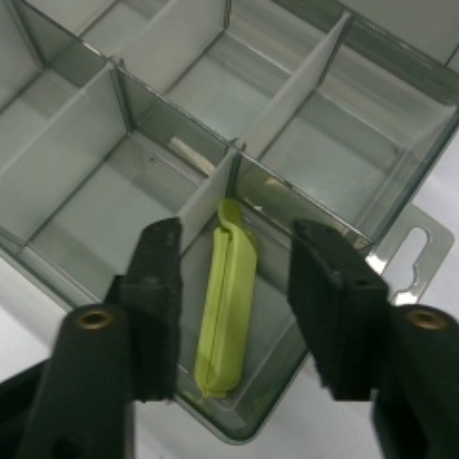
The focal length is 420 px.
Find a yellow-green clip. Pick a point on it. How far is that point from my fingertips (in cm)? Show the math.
Where the fingertips would meet: pixel (234, 253), depth: about 11.2 cm
Yellow-green clip: pixel (224, 303), depth: about 13.8 cm
Ahead = object depth - fingertip depth = 13.8 - 11.2 = 2.6 cm
Right of the fingertips: about -0.1 cm
Down from the fingertips: about 1.8 cm
Total distance = sqrt(ahead^2 + right^2 + down^2) = sqrt(2.6^2 + (-0.1)^2 + 1.8^2) = 3.2 cm
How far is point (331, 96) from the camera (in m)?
0.175
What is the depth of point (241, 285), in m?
0.142
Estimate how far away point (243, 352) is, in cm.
13.8
